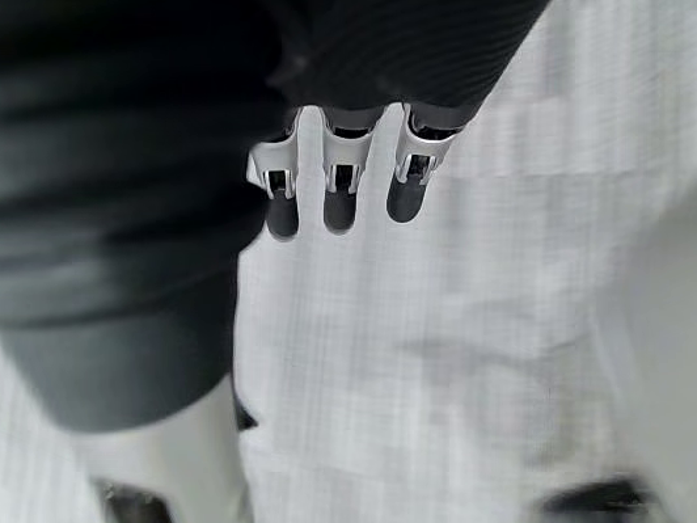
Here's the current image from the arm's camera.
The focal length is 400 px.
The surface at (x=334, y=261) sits 26 inches from the camera.
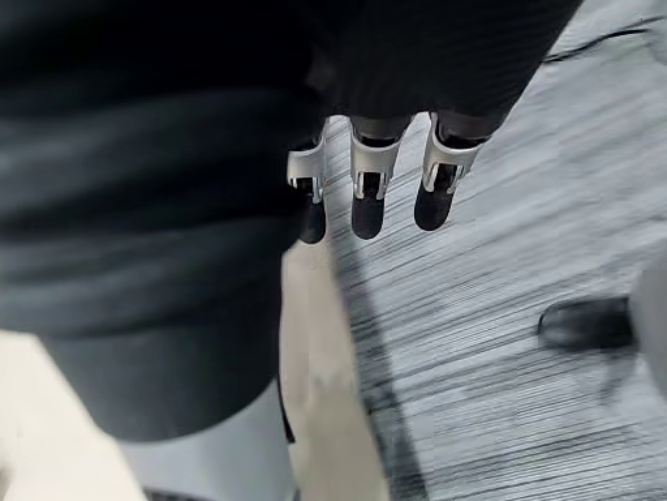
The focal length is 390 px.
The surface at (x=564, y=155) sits 23 inches from the camera.
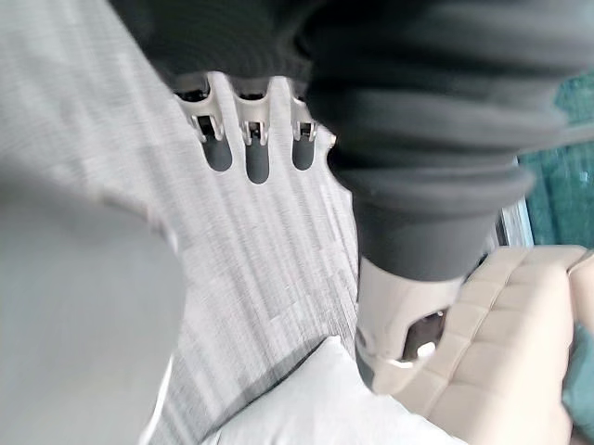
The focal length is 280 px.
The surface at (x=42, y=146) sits 17 inches from the camera.
